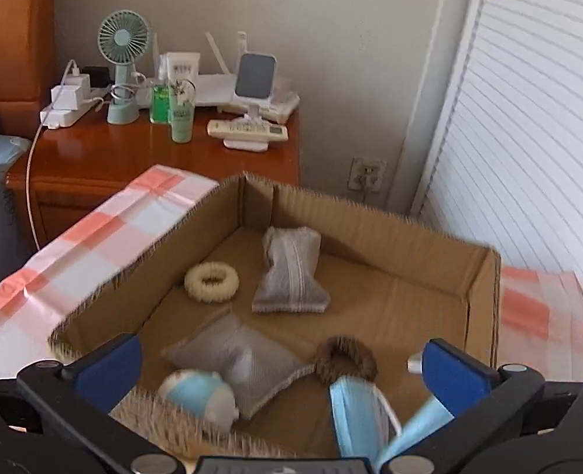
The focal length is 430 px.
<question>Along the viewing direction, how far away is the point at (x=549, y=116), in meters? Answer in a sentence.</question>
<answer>From the viewpoint of this photo, the point at (x=549, y=116) is 0.537 m away.</answer>
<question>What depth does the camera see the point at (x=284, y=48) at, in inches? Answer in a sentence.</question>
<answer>Looking through the camera, the point at (x=284, y=48) is about 34.9 in away.</answer>
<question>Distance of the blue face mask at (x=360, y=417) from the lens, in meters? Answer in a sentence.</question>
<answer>Along the camera's viewing axis, the blue face mask at (x=360, y=417) is 0.244 m out.</answer>
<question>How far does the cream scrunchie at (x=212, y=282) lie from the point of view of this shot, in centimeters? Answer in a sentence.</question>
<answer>Relative to the camera, the cream scrunchie at (x=212, y=282) sits at a depth of 36.3 cm.</answer>
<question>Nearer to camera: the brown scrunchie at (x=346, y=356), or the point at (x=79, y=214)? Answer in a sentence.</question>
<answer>Depth-wise, of the brown scrunchie at (x=346, y=356) and the point at (x=79, y=214), the nearer is the brown scrunchie at (x=346, y=356).</answer>
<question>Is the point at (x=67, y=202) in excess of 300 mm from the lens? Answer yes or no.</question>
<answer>Yes</answer>
